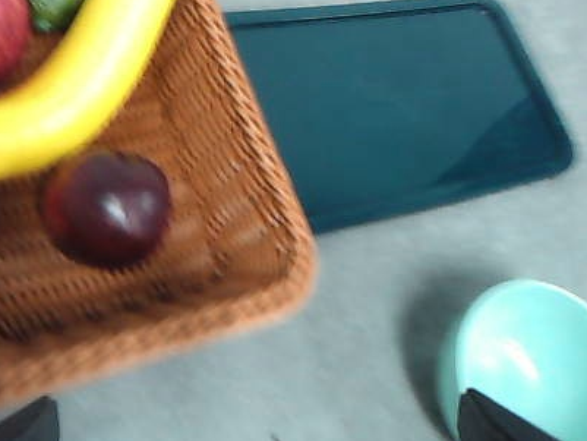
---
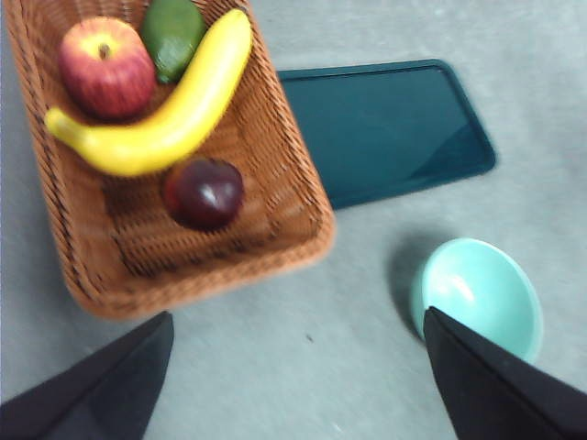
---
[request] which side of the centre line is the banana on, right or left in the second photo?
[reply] Left
